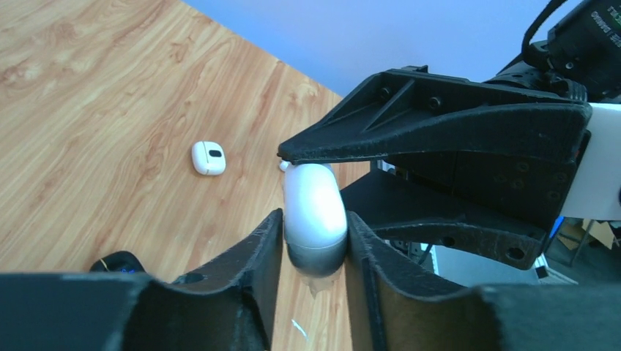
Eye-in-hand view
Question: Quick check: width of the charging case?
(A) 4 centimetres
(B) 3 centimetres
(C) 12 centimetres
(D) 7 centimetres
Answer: A

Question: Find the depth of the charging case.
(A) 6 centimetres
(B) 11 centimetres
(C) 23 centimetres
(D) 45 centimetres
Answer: D

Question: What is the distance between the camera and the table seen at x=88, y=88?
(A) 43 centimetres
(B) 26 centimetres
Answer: A

